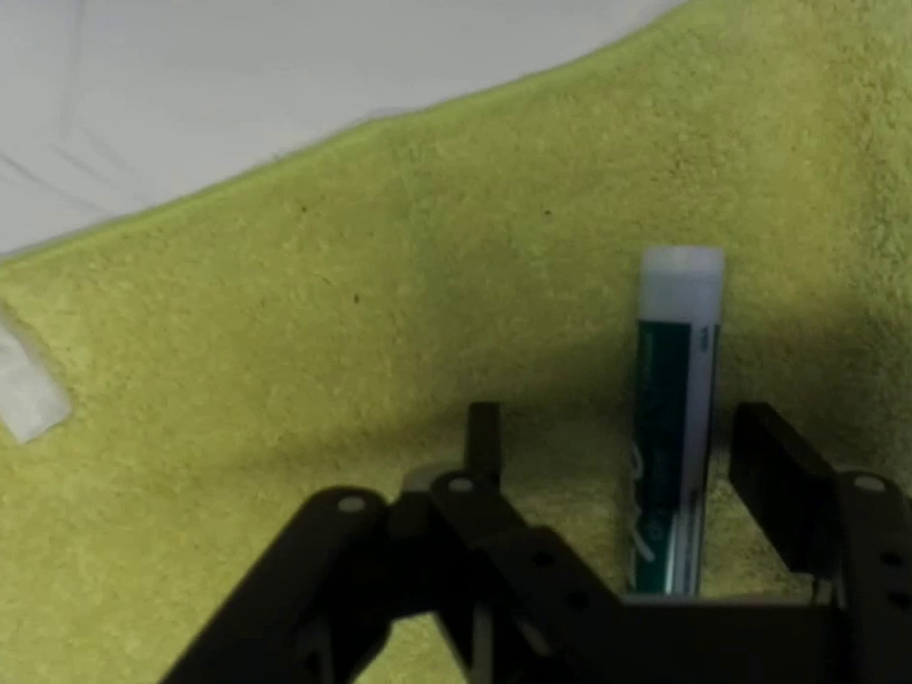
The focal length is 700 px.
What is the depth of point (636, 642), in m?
0.077
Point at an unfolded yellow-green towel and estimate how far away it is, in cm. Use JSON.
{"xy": [261, 333], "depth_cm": 17.4}
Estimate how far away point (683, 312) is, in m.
0.157
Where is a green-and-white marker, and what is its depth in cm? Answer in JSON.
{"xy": [668, 408], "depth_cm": 16.0}
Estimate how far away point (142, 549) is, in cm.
18.2
